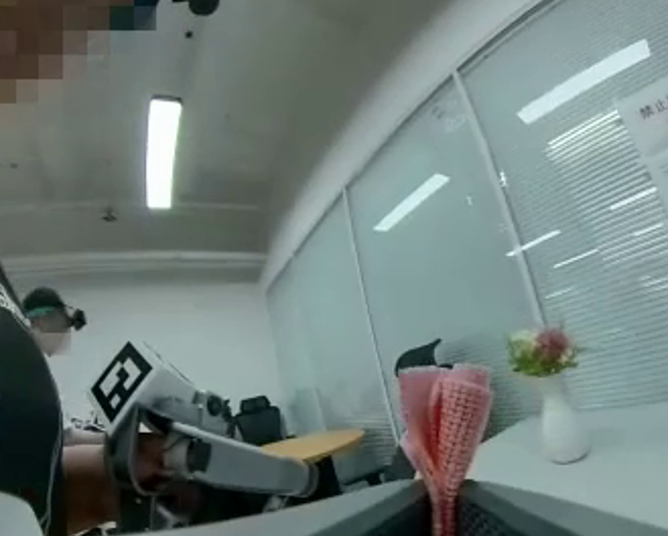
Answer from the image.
If I'm looking through this camera, how far away is the surface at column 500, row 171, in centimetres?
Answer: The depth is 127 cm.
How far do you reckon the surface at column 370, row 370 is from the surface at column 204, row 293, in centimetres?
Answer: It comes to 318 cm.
Who is nearer to the camera, the surface at column 236, row 139 or the surface at column 327, row 400?
Answer: Looks like the surface at column 327, row 400.
